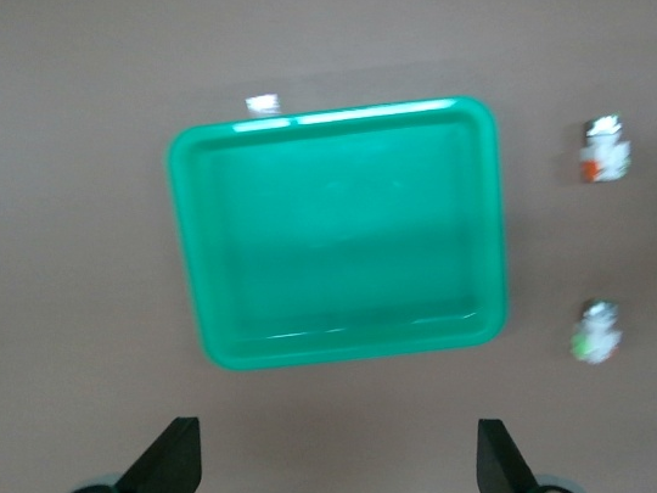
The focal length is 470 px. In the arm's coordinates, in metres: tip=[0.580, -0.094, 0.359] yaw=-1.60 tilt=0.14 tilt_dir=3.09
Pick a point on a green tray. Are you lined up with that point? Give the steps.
Green tray: pixel (343, 234)
Going straight down, the gripper lands at: (361, 232)
Gap right in the image ≈ -0.020 m
Gap up in the image ≈ -0.003 m
Image right, in the arm's axes = (cos(yaw), sin(yaw)) = (cos(-1.60), sin(-1.60)) = (-0.029, -1.000)
Image up, in the arm's axes = (-sin(yaw), cos(yaw)) = (1.000, -0.029)
Move = gap right · image right + gap up · image up = -0.020 · (-0.029, -1.000) + (-0.003) · (1.000, -0.029) = (-0.002, 0.020) m
New position = tip + move = (0.580, -0.094) + (-0.002, 0.020) = (0.578, -0.074) m
Length of the move = √((-0.002)² + 0.020²) = 0.02010 m
Lined up (within 0.02 m)? 0.02010 ≥ 0.02, so no
